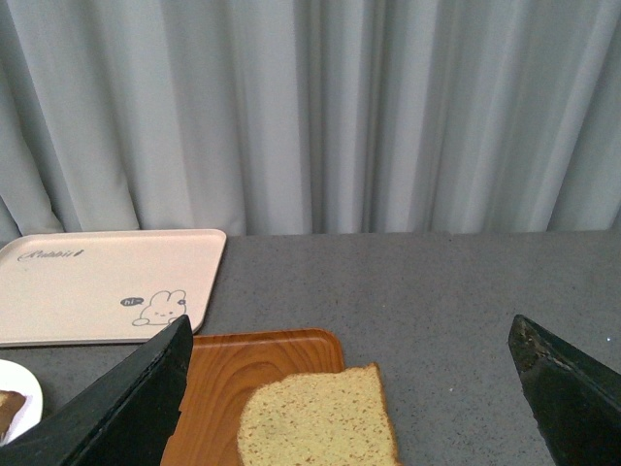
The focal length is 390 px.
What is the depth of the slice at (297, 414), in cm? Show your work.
Physical size ≈ 14.0 cm
Endpoints: (242, 414), (387, 414)
Size in the image = 387 - 242 = 145 px
Depth = focal length * physical size / size in the image = 390 * 14.0 / 145 = 37.7 cm
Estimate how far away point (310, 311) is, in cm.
53.6
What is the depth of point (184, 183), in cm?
65.9
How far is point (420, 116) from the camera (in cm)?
62.3
